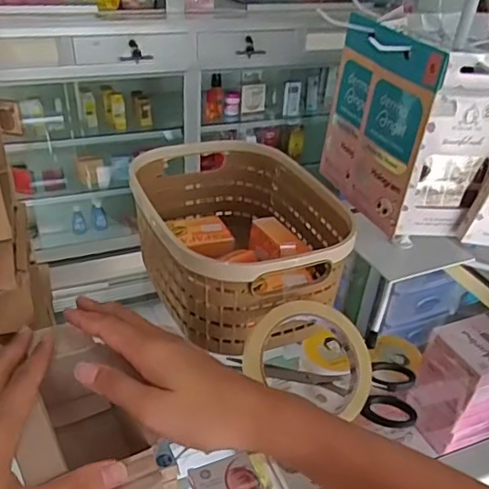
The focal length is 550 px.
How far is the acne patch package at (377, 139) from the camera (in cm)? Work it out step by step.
Endpoints: (401, 32), (350, 203)
Actual span ~ 15.0 cm
Span in pixels = sqrt((401 - 350)**2 + (203 - 32)**2) = 178 px
Distance from the camera = focal length * actual span / span in pixels = 550 * 15.0 / 178 = 46.3 cm
